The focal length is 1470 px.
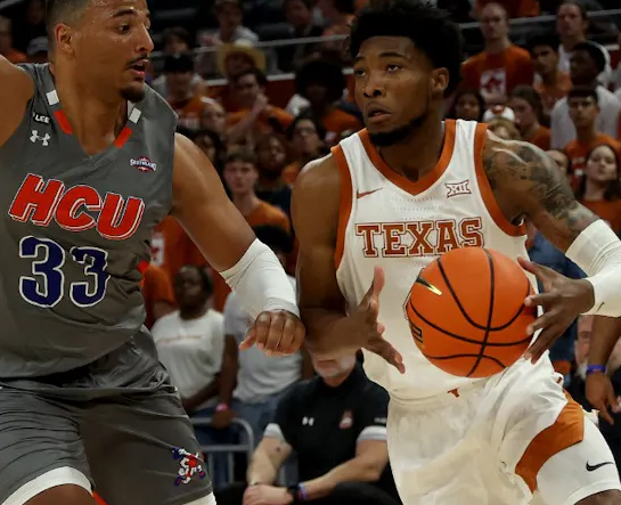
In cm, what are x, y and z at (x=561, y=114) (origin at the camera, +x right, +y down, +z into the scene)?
(170, -93, 996)

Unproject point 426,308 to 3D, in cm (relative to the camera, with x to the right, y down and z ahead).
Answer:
(34, 16, 429)

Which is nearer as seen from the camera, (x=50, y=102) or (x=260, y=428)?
(x=50, y=102)

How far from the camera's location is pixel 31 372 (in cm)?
448

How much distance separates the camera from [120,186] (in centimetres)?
457

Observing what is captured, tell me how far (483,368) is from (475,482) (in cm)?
54

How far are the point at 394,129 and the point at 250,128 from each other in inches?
242

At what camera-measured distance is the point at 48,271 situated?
4487 mm

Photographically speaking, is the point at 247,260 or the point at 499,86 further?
the point at 499,86

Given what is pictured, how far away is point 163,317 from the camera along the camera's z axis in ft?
30.1

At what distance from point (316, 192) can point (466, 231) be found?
511 millimetres

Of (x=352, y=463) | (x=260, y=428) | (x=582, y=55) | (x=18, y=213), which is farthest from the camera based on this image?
(x=582, y=55)

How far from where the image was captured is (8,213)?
14.6 ft

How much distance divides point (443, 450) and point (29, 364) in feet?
4.38

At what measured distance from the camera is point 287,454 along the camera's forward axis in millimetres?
7574

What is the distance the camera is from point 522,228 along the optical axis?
15.7 feet

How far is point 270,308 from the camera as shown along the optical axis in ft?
15.0

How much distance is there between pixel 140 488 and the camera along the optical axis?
4669 millimetres

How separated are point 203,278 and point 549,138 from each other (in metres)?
2.60

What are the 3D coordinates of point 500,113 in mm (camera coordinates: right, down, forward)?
(1222, -893, 9430)

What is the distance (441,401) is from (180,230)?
521 centimetres

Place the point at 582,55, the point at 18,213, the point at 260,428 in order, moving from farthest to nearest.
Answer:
1. the point at 582,55
2. the point at 260,428
3. the point at 18,213

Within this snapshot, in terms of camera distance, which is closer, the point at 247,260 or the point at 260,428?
the point at 247,260
